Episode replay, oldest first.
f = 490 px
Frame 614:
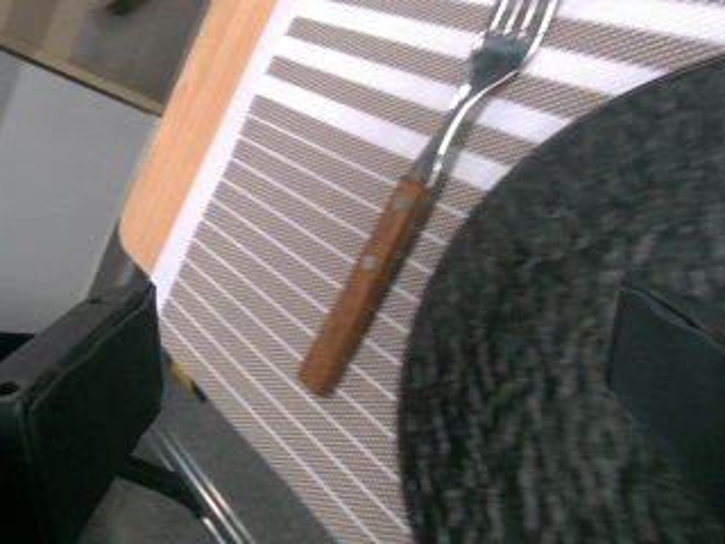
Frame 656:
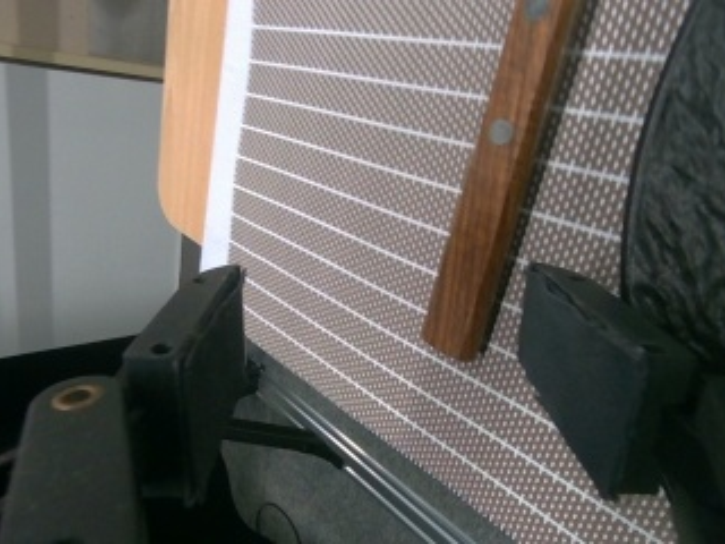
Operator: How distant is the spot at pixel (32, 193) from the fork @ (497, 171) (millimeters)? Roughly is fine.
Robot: around 1186 mm
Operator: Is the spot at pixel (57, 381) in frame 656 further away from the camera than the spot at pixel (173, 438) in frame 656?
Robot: yes
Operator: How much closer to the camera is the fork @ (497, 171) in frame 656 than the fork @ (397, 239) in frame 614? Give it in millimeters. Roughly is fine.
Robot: 75 mm
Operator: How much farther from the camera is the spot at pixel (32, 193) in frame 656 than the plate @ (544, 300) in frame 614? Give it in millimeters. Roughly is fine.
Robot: 869 mm
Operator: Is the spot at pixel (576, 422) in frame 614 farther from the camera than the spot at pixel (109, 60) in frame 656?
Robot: no
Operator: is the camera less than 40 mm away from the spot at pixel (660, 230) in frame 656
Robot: no
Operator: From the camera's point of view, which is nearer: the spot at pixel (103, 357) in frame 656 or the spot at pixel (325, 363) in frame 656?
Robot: the spot at pixel (325, 363) in frame 656
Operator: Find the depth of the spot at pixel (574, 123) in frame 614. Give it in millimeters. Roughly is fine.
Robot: around 153 mm
